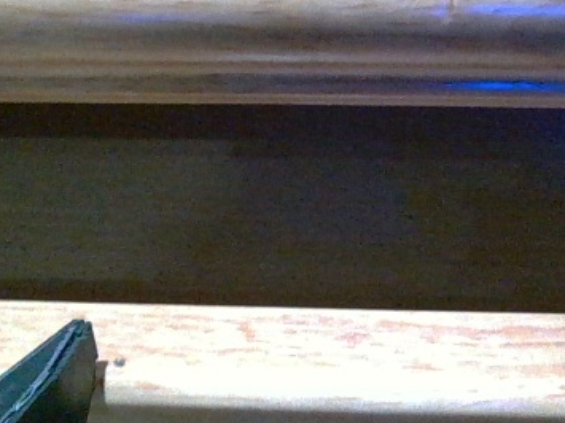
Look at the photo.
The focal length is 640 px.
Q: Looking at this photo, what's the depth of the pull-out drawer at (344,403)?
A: 4.0 inches
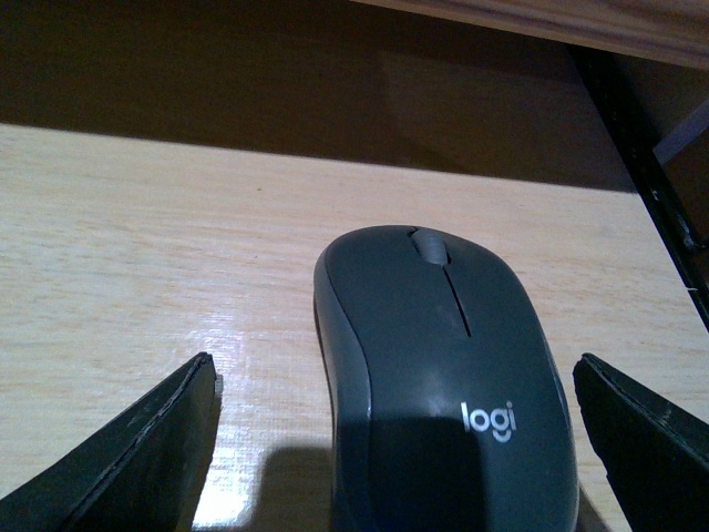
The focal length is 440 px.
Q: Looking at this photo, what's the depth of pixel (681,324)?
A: 6.2 inches
